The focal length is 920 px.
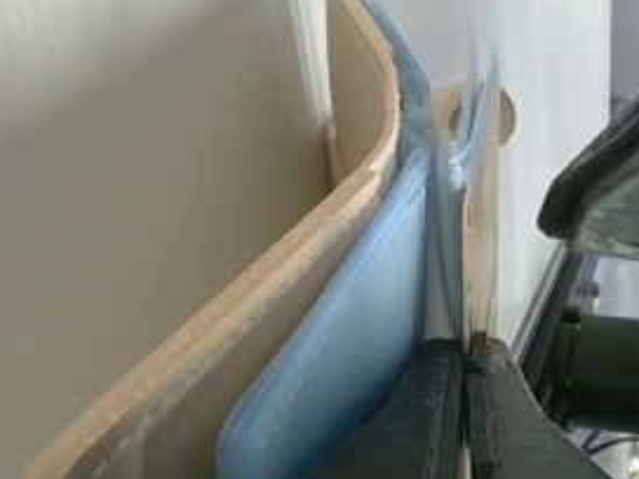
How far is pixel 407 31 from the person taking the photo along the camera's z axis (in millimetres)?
271

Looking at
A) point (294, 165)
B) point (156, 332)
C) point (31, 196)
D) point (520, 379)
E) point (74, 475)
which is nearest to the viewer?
point (74, 475)

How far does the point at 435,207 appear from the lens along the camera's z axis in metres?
0.129

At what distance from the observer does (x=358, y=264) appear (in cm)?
10.6

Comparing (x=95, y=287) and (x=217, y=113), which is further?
(x=217, y=113)

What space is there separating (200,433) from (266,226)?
4.55 inches

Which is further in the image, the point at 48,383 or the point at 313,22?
the point at 313,22

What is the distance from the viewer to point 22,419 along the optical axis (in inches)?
5.57

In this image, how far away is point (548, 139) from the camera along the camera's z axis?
1.526 ft

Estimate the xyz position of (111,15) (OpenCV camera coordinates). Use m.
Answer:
(-0.032, -0.036, 0.152)

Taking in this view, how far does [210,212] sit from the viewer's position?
0.597 ft

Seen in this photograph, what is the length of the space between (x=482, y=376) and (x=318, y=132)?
0.369ft

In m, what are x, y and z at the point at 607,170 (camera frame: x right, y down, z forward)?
(0.065, -0.016, 0.202)

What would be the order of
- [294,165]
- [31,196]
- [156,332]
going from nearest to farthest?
1. [31,196]
2. [156,332]
3. [294,165]

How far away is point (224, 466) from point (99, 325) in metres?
0.077

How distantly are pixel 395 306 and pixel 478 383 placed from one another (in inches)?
0.60

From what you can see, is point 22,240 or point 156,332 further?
point 156,332

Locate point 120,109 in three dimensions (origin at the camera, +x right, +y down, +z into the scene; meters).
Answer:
(-0.032, -0.021, 0.157)

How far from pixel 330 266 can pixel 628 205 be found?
0.119 metres

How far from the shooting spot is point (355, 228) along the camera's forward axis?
11.5 centimetres

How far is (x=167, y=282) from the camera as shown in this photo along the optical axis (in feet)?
0.561

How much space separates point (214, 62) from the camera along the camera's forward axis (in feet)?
0.589

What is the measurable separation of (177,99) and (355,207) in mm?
66
